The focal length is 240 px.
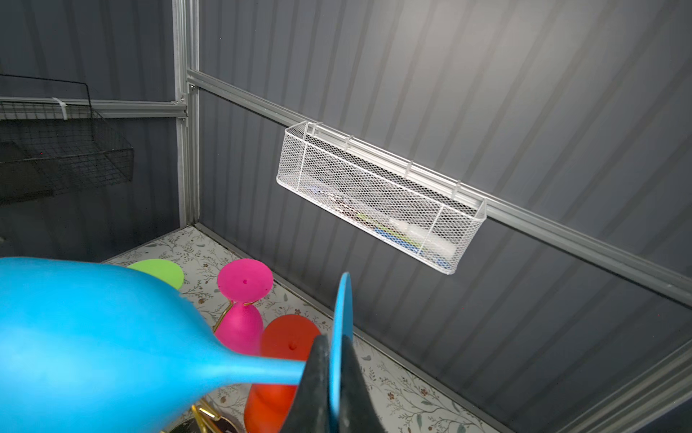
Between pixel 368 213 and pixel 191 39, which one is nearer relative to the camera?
pixel 368 213

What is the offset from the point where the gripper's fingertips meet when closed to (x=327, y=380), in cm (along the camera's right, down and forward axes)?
(-0.1, -0.4, -2.4)

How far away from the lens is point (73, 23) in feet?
1.58

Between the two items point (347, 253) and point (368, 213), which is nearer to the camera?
point (368, 213)

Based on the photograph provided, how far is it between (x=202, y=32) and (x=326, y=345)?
2.716 feet

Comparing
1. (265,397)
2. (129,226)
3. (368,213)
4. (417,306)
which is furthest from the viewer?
(129,226)

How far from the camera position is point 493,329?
1.776 ft

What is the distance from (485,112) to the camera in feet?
1.39

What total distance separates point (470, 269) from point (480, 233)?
80mm

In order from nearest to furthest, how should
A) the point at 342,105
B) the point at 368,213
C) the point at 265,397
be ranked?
the point at 265,397 → the point at 368,213 → the point at 342,105

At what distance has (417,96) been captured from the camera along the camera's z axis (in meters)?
0.46

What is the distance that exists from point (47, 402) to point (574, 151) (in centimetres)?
59.2

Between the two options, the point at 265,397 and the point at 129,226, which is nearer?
the point at 265,397

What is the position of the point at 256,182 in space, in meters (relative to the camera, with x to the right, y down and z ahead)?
(-0.233, -0.080, 0.734)

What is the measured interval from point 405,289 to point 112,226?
2.746ft

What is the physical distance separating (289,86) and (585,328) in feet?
2.54

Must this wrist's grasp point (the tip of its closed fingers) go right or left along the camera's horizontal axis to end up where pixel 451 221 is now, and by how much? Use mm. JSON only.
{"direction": "right", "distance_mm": 189}

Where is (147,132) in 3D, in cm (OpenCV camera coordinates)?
(-52.1, -20.6, 68.1)

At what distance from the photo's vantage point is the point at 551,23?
0.35 meters

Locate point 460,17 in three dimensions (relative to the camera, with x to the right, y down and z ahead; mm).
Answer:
(210, -299, 399)

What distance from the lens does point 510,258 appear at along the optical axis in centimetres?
48.0

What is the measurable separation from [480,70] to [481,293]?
415 mm

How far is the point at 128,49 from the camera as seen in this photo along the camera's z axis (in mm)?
573

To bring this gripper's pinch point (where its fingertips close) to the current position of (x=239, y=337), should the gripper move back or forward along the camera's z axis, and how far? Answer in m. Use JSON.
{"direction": "forward", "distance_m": 0.281}

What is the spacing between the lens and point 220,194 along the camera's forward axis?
826 millimetres

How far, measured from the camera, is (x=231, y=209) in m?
0.82

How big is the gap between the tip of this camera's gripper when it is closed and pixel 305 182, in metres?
0.41
